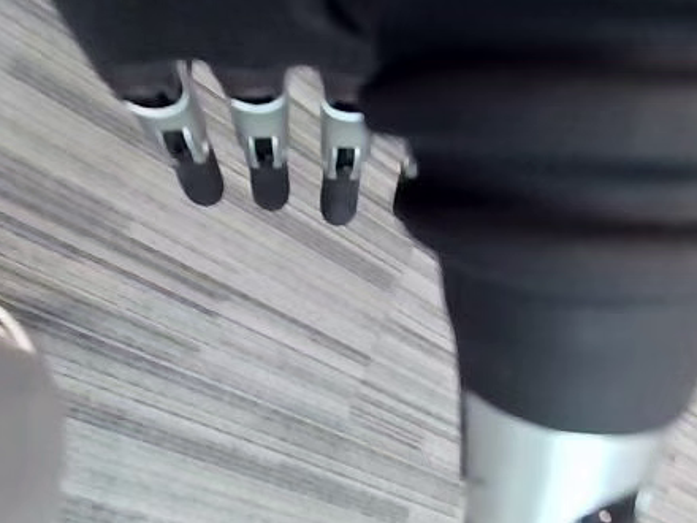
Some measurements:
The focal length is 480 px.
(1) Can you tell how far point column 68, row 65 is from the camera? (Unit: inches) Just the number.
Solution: 20.1
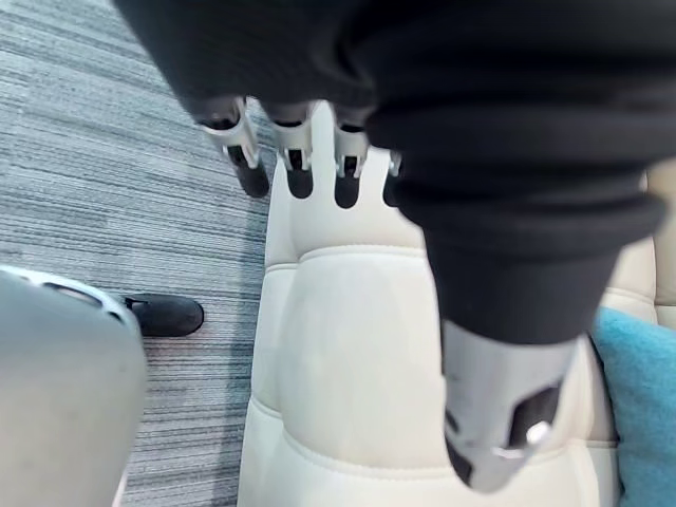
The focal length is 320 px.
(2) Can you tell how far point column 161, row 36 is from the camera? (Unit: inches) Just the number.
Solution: 2.5
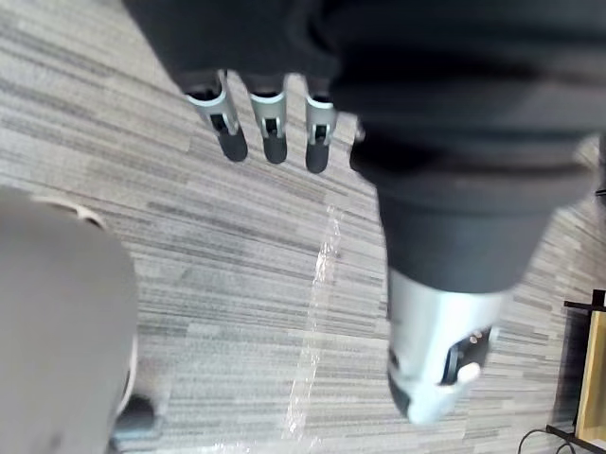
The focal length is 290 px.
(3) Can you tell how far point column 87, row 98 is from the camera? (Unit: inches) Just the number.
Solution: 19.2
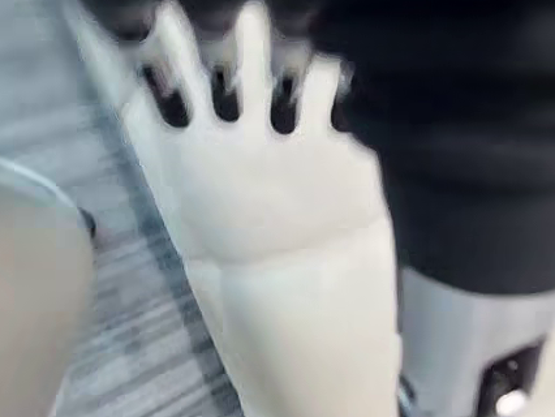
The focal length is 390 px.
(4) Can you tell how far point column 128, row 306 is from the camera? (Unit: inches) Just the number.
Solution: 22.1
